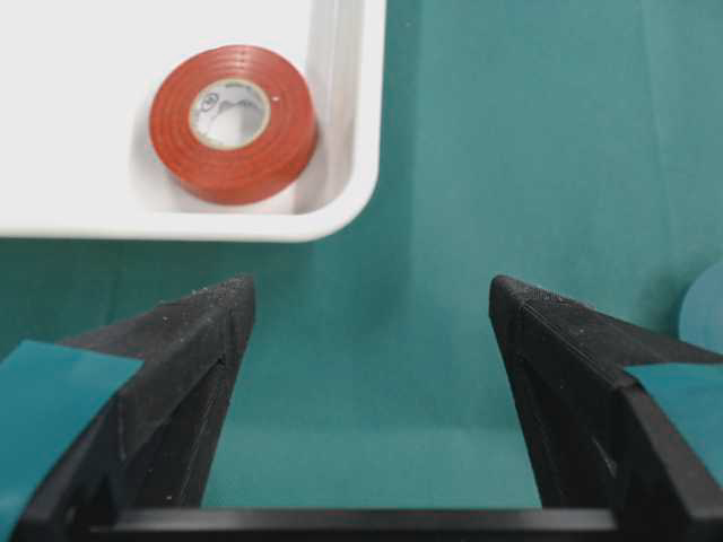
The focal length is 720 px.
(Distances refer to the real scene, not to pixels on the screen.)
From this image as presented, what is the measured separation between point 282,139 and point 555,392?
208mm

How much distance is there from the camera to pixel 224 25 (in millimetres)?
355

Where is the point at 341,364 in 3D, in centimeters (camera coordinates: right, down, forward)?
(-0.4, 3.9, 29.0)

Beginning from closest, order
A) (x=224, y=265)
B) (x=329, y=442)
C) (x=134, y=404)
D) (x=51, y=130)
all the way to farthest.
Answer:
(x=134, y=404)
(x=329, y=442)
(x=224, y=265)
(x=51, y=130)

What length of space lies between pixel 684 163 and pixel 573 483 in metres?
0.23

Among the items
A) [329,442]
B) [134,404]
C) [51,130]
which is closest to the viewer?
[134,404]

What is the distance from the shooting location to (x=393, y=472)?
273 millimetres

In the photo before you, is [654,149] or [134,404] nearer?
[134,404]

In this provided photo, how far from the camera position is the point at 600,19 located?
34.1 centimetres

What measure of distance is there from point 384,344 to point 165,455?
169 millimetres

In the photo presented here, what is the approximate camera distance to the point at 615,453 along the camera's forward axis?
10.3 centimetres

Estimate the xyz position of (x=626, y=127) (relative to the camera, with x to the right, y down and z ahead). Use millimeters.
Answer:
(123, -62, 319)

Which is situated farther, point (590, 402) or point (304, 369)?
point (304, 369)

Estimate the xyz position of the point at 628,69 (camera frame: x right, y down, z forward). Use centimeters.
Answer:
(12.8, -9.1, 33.0)

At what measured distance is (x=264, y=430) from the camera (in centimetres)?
28.2

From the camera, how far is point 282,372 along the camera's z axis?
291 mm

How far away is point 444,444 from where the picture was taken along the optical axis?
0.28m

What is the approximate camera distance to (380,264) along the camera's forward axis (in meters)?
0.30

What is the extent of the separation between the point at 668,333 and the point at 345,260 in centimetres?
13.3

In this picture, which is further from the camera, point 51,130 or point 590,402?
point 51,130

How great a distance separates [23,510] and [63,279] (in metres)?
0.24

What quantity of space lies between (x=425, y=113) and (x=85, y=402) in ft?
0.86

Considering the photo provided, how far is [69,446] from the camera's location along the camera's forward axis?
3.55 inches
